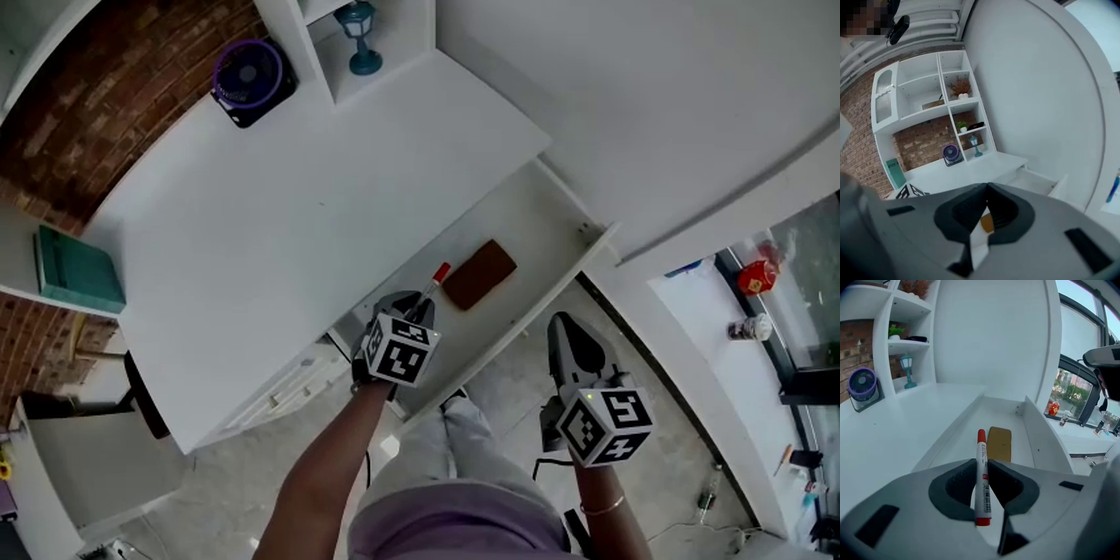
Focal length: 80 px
Report the point-to-point distance between the open drawer at (1034,183) and the fan at (950,153). I need it in mm. Number only.

690

Which is nearest the camera out of the spot at (935,186) and the spot at (942,133)?

spot at (935,186)

In terms of distance to the camera, which is greater: the open drawer at (1034,183) or the fan at (950,153)?

fan

Can you see whether the spot at (1048,156) or the spot at (1032,188) is farther from the camera?

spot at (1048,156)

Tell me the distance between the camera and the spot at (990,164). I need it in mm. Number only.

529

How much distance separates the camera from the spot at (932,116) (mm)? Number only.

742

Estimate the distance between the camera and the spot at (1060,103). I need it in mm. Number only.

278

